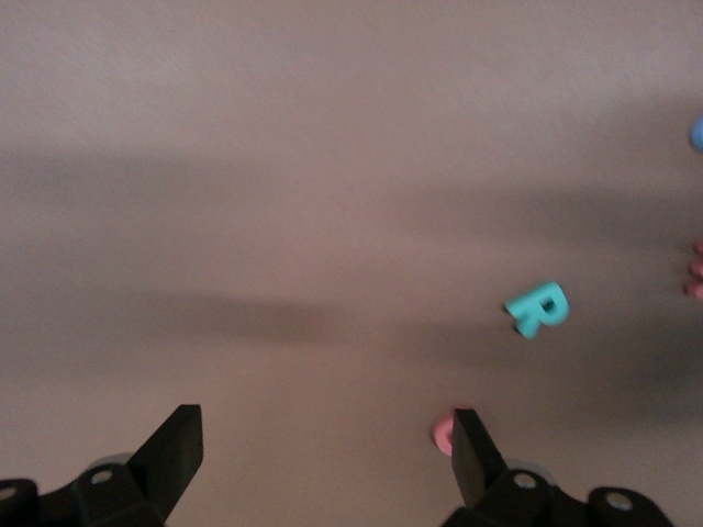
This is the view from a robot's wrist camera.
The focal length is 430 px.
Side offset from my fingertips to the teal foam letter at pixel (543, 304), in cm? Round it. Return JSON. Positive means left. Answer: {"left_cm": -13}
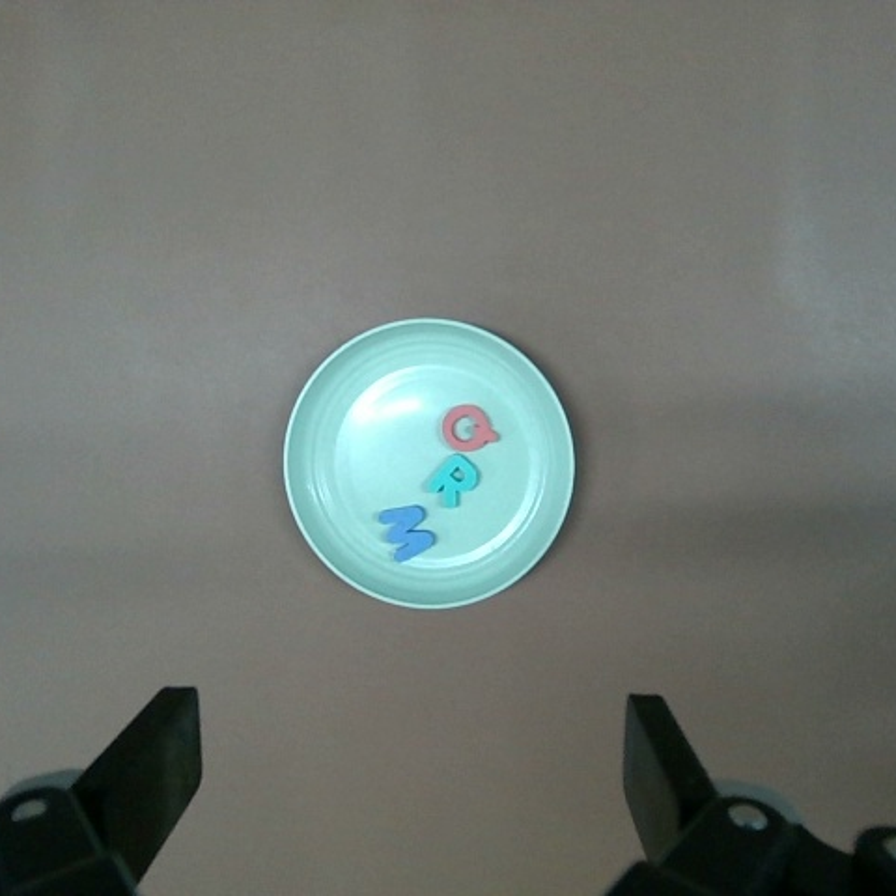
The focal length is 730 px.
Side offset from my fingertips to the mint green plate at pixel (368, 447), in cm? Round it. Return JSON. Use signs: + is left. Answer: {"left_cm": 6}
